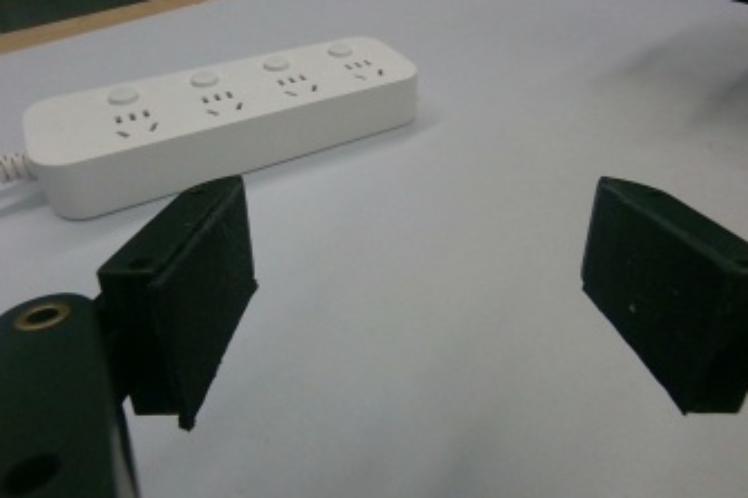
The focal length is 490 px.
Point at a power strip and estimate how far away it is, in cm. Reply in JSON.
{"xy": [128, 141], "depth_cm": 22.2}
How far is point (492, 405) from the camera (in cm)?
16.5
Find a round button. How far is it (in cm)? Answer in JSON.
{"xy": [121, 97], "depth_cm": 24.7}
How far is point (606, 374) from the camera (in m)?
0.175
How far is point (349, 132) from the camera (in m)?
0.279
